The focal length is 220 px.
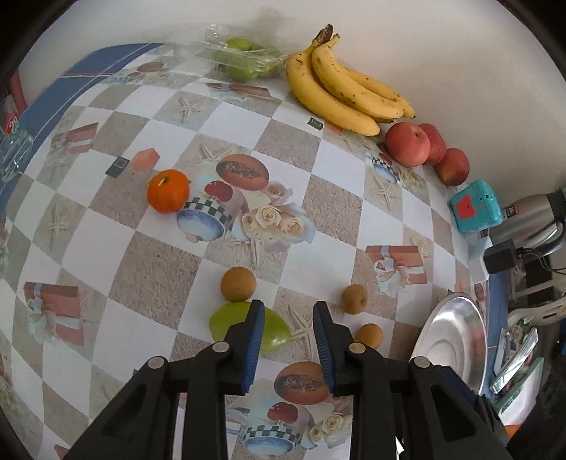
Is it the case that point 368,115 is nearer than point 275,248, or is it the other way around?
point 275,248

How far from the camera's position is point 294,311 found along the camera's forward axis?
176mm

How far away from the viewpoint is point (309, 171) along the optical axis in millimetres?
223

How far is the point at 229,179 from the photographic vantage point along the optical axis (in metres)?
0.193

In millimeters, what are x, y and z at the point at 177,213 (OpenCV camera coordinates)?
(-95, -31, 169)

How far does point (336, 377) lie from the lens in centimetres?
6.7

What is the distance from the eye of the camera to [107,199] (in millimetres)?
148

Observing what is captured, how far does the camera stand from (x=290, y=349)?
0.541 feet

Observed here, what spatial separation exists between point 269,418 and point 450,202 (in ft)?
1.424

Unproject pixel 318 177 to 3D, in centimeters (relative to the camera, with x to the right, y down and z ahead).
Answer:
(3.5, -7.7, 22.4)

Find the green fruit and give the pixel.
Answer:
(226, 320)

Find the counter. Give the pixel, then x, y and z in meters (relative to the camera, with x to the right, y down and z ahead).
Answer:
[311,269], at (0.022, 0.018, 0.192)

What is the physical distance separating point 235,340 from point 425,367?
0.248ft

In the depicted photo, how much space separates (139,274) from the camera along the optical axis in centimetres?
14.4

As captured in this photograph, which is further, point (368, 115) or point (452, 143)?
point (452, 143)

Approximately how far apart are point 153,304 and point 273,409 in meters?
0.127

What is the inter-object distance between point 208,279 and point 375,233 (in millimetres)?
177

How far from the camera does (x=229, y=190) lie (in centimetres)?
19.0
